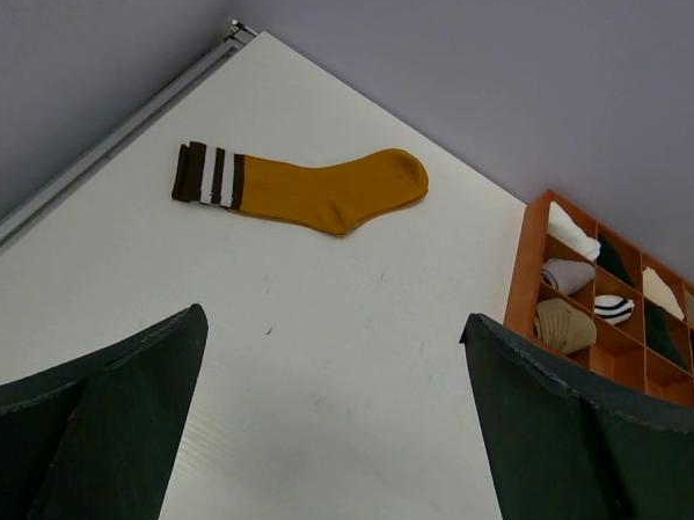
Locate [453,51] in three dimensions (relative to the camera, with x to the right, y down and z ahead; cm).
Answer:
(13.3, -26.0, 56.6)

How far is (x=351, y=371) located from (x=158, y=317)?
184mm

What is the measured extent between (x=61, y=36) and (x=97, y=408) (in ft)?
1.316

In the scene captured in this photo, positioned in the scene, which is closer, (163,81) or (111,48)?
(111,48)

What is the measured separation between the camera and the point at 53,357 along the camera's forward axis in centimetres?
35.1

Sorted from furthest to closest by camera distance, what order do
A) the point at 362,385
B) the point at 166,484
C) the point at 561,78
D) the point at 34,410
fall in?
the point at 561,78, the point at 362,385, the point at 166,484, the point at 34,410

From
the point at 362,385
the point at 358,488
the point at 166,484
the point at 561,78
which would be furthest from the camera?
the point at 561,78

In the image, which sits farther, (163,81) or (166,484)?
(163,81)

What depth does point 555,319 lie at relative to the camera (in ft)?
1.669

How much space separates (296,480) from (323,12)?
552 mm

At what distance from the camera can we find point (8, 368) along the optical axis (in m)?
0.336

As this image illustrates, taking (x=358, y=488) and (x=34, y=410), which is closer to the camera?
(x=34, y=410)

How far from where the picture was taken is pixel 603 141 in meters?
0.576

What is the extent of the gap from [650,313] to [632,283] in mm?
49

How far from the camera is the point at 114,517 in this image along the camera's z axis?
0.094m

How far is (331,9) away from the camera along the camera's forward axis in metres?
0.588

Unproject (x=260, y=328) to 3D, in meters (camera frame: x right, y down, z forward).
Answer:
(-0.081, 0.064, 0.426)

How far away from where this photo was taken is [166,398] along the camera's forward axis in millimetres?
119

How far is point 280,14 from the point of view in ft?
2.030

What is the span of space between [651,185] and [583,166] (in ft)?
0.296

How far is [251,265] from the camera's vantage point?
0.454 meters

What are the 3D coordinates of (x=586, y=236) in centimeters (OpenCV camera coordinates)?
(32.8, -3.2, 61.3)

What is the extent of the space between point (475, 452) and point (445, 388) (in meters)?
0.068
